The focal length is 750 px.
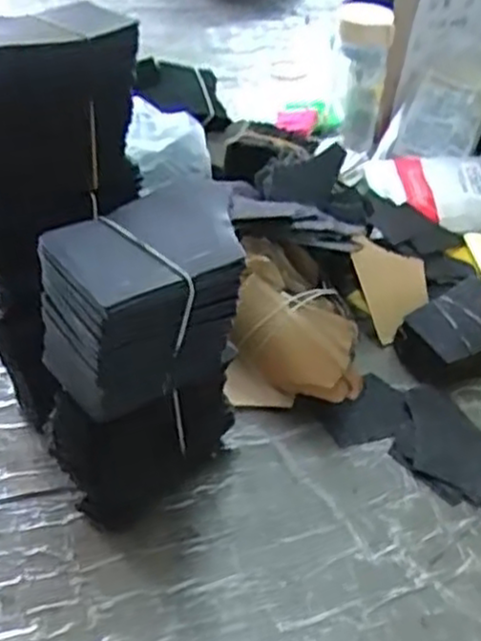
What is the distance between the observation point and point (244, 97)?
0.95 m

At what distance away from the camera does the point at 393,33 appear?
0.75 m

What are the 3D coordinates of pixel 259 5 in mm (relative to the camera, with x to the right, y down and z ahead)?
(30, -481, 1151)

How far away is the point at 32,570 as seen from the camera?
0.45 metres

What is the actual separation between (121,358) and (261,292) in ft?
0.55

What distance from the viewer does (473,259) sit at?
712 mm

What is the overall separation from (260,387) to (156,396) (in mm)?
137

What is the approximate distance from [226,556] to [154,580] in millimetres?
46

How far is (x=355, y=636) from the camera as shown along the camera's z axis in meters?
0.42

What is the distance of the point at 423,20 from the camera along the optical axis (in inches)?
30.05

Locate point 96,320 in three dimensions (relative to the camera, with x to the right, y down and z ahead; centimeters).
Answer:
(-6.5, 0.0, 35.0)

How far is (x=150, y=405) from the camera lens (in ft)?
1.45

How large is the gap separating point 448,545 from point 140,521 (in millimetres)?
197

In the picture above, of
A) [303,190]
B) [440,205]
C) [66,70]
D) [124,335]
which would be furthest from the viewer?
[440,205]

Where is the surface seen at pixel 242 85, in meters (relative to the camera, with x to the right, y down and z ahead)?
(0.004, -0.297, 0.954)

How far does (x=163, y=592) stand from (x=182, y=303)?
0.18 m

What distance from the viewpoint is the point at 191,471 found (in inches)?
19.66

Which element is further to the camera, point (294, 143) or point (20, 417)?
point (294, 143)

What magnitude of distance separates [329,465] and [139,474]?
0.13 meters

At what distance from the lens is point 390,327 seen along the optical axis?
2.007ft

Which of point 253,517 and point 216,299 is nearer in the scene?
point 216,299

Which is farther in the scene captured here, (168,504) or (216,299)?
(168,504)

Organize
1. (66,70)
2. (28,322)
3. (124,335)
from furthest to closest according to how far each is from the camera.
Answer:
(28,322) → (66,70) → (124,335)
